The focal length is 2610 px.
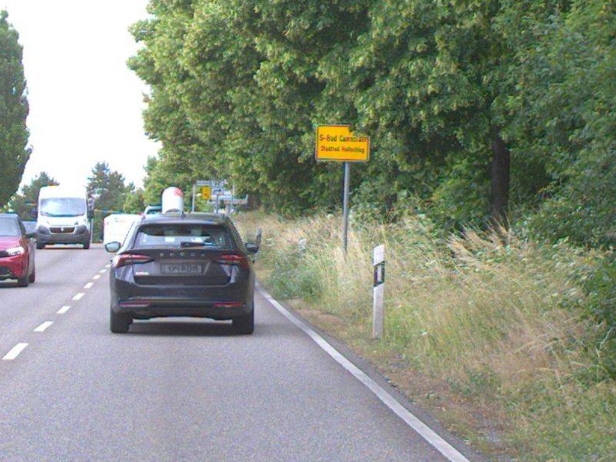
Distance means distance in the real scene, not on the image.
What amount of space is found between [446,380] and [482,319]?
2869 mm

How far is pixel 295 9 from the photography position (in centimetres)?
3581

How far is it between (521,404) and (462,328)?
3855 millimetres

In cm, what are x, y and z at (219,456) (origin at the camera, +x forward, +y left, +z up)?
(1611, 55, -138)

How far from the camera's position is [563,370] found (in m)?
20.0

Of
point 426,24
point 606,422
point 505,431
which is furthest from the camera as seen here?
point 426,24

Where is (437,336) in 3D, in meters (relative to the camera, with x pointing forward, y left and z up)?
(29.23, -1.44, -1.17)

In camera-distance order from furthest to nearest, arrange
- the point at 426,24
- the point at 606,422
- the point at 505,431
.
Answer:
the point at 426,24, the point at 505,431, the point at 606,422

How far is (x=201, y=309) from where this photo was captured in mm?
30420

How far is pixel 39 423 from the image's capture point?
18445 mm

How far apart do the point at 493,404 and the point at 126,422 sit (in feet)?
12.2

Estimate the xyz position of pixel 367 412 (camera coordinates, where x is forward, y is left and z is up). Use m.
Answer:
(19.75, -0.45, -1.36)

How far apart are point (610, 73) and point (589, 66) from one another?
0.46 ft

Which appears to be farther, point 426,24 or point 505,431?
point 426,24

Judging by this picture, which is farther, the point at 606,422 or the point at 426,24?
the point at 426,24

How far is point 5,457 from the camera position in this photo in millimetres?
15815

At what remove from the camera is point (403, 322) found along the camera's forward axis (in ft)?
100

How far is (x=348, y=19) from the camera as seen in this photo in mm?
35470

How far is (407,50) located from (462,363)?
9.84 metres

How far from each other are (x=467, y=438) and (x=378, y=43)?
18.6 m

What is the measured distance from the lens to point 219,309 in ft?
99.8

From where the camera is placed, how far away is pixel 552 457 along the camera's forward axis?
53.9 ft

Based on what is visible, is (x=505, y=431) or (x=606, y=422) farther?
(x=505, y=431)
